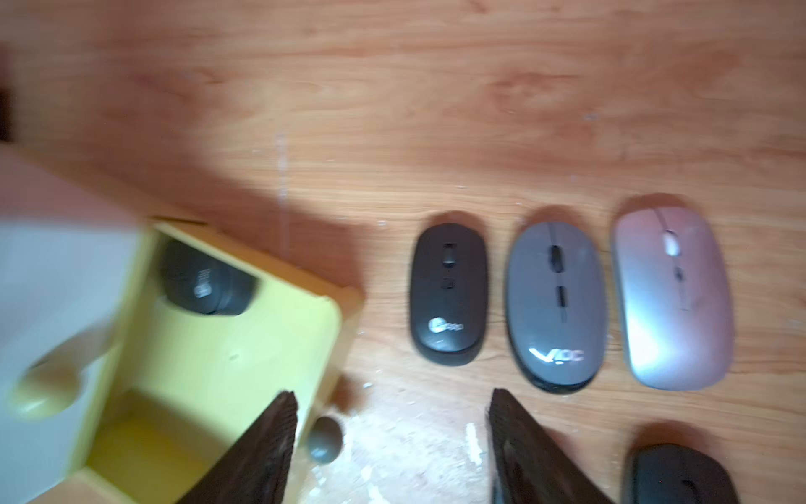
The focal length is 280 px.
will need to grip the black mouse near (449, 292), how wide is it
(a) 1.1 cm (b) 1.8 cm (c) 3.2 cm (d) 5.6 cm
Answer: (d) 5.6 cm
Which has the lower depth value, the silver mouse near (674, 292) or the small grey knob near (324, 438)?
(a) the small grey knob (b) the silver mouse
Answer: (b) the silver mouse
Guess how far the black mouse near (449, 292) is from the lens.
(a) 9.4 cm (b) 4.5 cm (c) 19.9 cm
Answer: (c) 19.9 cm
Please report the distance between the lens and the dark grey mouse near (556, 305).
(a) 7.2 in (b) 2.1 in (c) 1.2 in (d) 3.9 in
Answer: (a) 7.2 in
